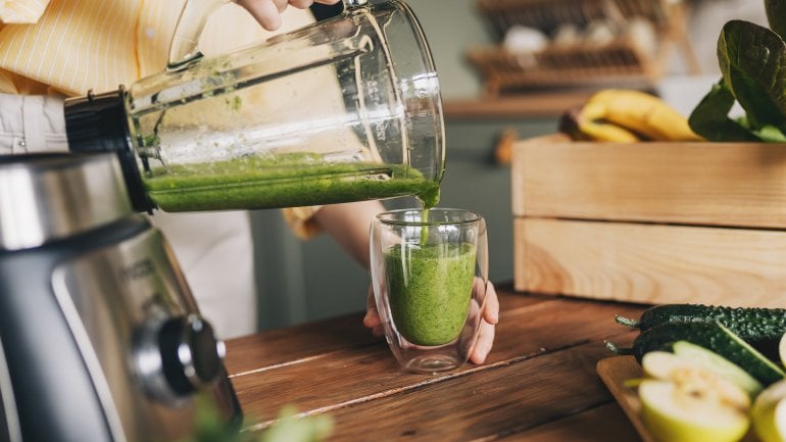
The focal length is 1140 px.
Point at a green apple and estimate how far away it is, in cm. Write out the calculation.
Pixel: (694, 378)
Opposite edges: (643, 357), (749, 400)
Size in pixels = √((749 − 643)² + (400 − 357)²) = 114 px
True size ≈ 7.1 cm
Distance from the camera = focal length × true size / size in pixels = 1140 × 7.1 / 114 = 71.0 cm
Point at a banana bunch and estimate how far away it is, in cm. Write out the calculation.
Pixel: (626, 118)
Opposite edges: (563, 115), (701, 138)
Size in pixels = √((701 − 563)² + (138 − 115)²) = 140 px
True size ≈ 13.3 cm
Distance from the camera = focal length × true size / size in pixels = 1140 × 13.3 / 140 = 108.3 cm
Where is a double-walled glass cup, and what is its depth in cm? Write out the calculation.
Pixel: (429, 284)
Opposite edges: (429, 210), (433, 372)
Size in pixels = √((433 − 429)² + (372 − 210)²) = 162 px
True size ≈ 12.2 cm
Distance from the camera = focal length × true size / size in pixels = 1140 × 12.2 / 162 = 85.9 cm
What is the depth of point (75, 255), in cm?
64.0
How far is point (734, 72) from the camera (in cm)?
93.2
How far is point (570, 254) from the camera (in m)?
1.070
